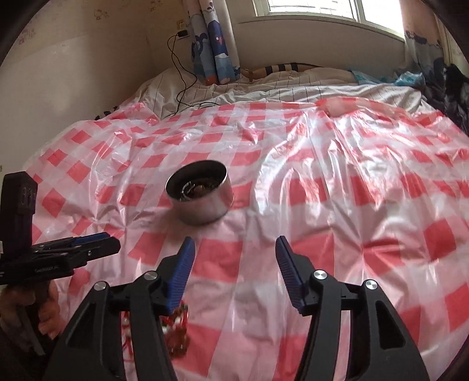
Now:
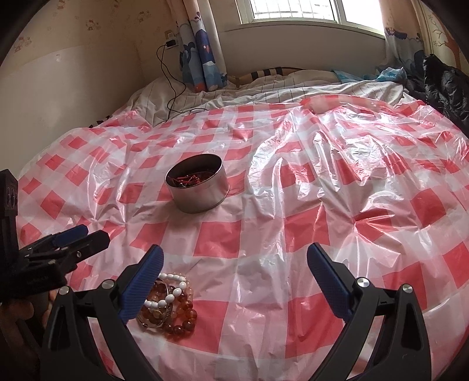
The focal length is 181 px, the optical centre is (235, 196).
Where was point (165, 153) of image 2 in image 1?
[170, 152]
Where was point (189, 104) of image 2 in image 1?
[200, 97]
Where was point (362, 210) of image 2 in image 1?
[372, 238]
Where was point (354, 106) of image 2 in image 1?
[371, 111]
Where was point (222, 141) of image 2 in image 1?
[230, 142]
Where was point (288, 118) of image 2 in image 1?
[302, 121]
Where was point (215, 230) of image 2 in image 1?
[214, 249]
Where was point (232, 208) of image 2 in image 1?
[235, 225]
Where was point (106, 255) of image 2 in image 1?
[104, 263]
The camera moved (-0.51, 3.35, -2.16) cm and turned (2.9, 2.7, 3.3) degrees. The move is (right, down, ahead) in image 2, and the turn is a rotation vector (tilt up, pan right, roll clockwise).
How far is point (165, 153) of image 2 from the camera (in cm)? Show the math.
In image 1: (170, 152)
Lens distortion: too large to triangulate
Estimated depth ≈ 44.1 cm
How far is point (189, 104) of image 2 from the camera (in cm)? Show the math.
In image 1: (200, 97)
Lens distortion: too large to triangulate
Estimated depth ≈ 78.7 cm
